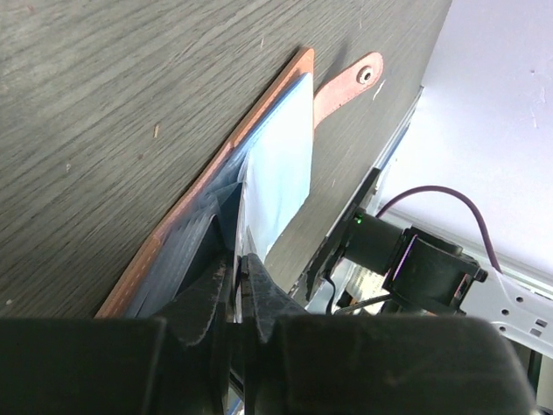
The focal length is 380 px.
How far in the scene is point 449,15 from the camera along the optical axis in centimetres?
54.6

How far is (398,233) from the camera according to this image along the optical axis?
45.4cm

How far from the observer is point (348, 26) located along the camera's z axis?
0.651ft

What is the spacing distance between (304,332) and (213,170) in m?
0.104

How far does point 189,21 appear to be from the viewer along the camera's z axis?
0.092 metres

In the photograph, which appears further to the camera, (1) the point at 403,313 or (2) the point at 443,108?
(2) the point at 443,108

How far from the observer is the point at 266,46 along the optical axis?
13.1 cm

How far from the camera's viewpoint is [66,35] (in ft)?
0.212

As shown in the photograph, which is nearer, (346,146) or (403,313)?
(346,146)

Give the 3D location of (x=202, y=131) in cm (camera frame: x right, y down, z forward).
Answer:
(-2.4, -2.4, 11.8)

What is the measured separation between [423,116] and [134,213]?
0.662m

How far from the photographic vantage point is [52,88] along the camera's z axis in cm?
6.6

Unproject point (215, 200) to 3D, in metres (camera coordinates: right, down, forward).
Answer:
(-0.022, -0.002, 0.136)

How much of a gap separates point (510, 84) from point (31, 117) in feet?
2.157

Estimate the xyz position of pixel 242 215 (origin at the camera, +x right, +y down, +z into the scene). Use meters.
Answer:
(-0.014, 0.003, 0.150)

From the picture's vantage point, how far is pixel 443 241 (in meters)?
0.435

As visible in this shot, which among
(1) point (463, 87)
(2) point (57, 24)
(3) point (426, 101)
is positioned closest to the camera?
(2) point (57, 24)

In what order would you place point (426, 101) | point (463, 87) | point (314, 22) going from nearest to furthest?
point (314, 22), point (463, 87), point (426, 101)

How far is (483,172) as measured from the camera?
2.269 feet

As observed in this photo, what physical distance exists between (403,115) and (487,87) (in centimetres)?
13.3

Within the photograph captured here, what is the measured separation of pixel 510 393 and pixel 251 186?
0.133 meters

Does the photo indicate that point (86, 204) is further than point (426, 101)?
No

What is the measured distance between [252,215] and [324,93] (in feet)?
0.261
